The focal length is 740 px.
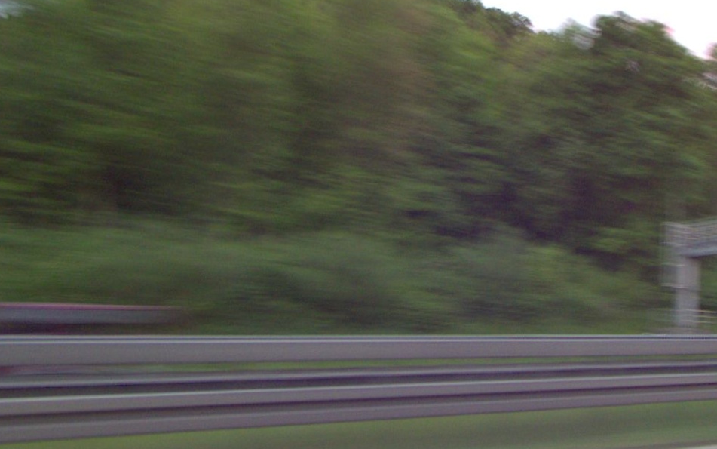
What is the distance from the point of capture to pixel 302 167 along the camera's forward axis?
47.0m

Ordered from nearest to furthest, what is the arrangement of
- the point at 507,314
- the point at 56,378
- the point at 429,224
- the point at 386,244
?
the point at 56,378, the point at 386,244, the point at 507,314, the point at 429,224

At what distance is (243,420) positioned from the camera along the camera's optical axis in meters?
6.38

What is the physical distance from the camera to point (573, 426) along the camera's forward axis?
26.4ft

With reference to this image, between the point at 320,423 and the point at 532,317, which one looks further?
the point at 532,317

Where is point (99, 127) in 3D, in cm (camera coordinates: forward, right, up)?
(3753, -1165, 412)

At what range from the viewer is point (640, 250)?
44291 mm

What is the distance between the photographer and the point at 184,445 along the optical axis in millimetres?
6804

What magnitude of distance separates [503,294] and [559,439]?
30160mm

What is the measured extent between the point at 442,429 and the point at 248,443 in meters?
1.92

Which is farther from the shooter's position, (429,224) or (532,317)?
(429,224)

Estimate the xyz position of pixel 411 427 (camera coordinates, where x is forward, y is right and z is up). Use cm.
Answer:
(768, 55, -205)

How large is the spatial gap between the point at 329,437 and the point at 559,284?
33.6 meters

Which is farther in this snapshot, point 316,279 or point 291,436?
point 316,279

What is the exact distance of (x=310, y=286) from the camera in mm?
33293

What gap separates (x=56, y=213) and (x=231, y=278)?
11.5 m

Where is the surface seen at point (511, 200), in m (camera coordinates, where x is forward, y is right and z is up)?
(55.90, 11.64, 1.86)

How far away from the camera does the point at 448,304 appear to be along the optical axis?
35283mm

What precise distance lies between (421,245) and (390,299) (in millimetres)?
6508

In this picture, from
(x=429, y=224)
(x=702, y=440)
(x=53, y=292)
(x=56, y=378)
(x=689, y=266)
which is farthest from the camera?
(x=429, y=224)

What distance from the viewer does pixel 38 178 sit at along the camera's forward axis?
1480 inches

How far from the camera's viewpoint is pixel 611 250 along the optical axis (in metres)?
46.2

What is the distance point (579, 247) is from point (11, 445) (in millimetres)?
43930
